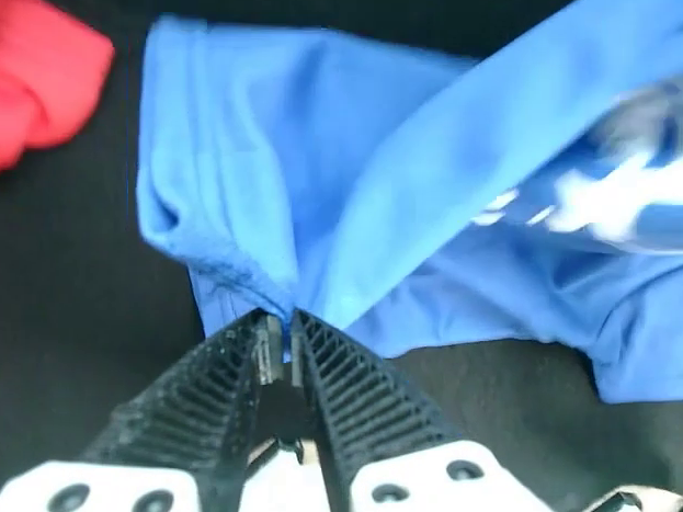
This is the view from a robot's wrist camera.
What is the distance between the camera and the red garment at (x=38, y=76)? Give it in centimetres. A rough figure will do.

26 cm

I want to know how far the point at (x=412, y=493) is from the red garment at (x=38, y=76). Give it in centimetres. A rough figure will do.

28 cm

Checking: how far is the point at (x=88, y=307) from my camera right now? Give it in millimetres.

281 mm

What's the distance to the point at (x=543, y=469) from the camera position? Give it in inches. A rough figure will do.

10 in

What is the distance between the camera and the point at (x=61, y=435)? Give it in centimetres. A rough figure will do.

29 cm

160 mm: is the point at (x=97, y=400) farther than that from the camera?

Yes

